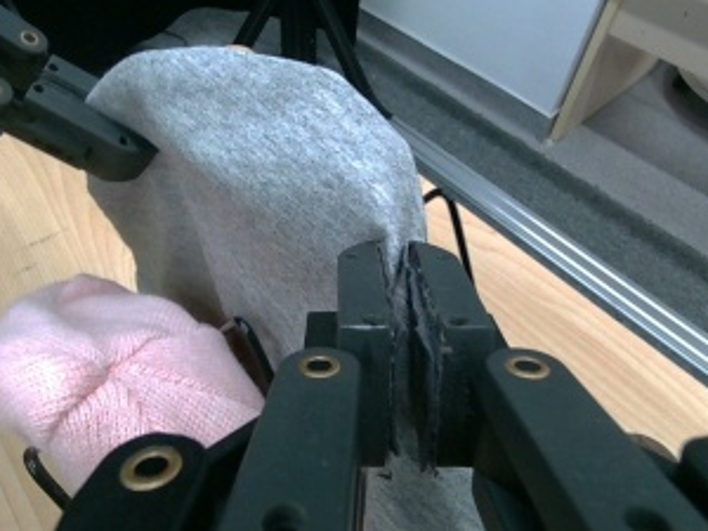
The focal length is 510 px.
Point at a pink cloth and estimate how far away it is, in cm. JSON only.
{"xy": [100, 364], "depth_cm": 12.4}
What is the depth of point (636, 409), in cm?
33.0
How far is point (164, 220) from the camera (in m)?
0.18
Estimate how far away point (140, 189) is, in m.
0.18
